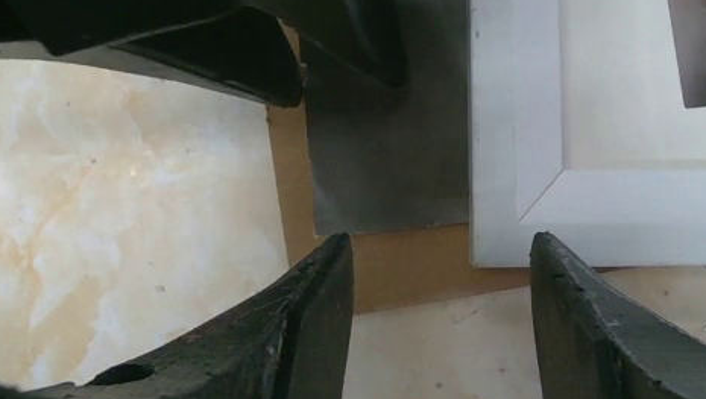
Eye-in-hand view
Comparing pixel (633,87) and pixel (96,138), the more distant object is pixel (96,138).
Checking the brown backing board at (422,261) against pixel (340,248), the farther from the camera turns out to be the brown backing board at (422,261).
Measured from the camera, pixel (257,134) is 19.4 cm away.
